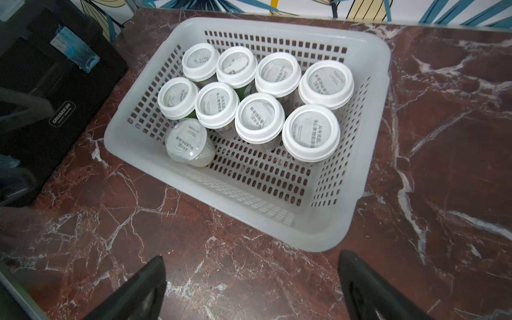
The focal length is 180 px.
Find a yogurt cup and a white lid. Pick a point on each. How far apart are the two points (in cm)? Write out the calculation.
Yogurt cup: pixel (260, 112), depth ≈ 26.2 cm
White lid: pixel (312, 132), depth ≈ 23.6 cm
Difference across the image ≈ 7.3 cm
Depth difference = 26.2 − 23.6 = 2.6 cm
Total distance = √(difference across the image² + depth difference²) = √(7.3² + 2.6²) = 7.7 cm
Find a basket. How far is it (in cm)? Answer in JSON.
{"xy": [296, 200], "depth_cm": 27.8}
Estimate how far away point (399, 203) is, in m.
0.254
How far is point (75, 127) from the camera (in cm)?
42.4
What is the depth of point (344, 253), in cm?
9.0
